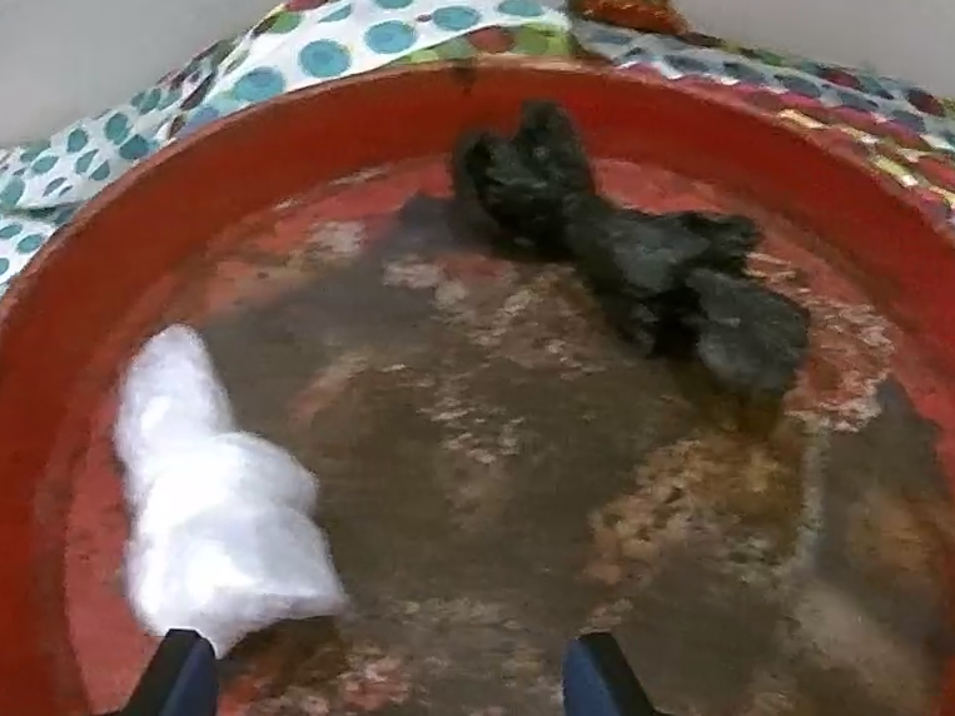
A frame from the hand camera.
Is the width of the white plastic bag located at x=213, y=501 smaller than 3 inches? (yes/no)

yes

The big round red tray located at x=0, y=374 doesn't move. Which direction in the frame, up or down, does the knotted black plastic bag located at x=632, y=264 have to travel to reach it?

down

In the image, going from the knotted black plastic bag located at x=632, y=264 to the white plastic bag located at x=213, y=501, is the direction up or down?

down

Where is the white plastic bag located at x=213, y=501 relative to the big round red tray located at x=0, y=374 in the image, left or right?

right

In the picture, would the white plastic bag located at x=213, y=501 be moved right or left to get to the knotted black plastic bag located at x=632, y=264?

right

